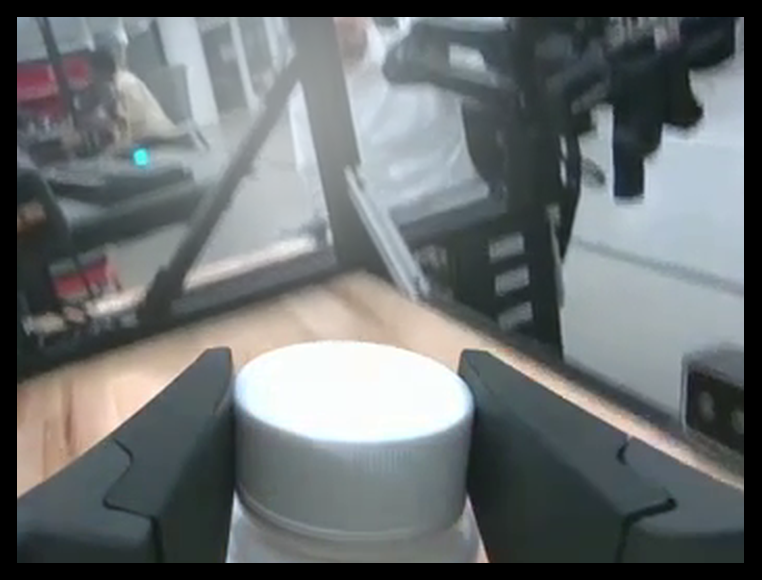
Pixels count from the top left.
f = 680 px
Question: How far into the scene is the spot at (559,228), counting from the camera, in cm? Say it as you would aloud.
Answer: Eighty-one centimetres

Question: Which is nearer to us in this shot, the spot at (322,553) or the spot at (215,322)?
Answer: The spot at (322,553)

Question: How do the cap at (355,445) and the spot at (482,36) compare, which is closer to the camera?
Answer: The cap at (355,445)

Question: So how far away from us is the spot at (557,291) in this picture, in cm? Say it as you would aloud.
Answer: Eighty-two centimetres

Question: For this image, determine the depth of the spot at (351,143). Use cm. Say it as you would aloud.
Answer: Sixty-two centimetres

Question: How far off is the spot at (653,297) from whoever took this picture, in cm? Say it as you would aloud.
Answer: Two hundred twenty-four centimetres

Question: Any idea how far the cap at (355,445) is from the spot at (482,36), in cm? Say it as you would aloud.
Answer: Seventy-four centimetres

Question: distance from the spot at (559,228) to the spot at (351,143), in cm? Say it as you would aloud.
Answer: Thirty-one centimetres

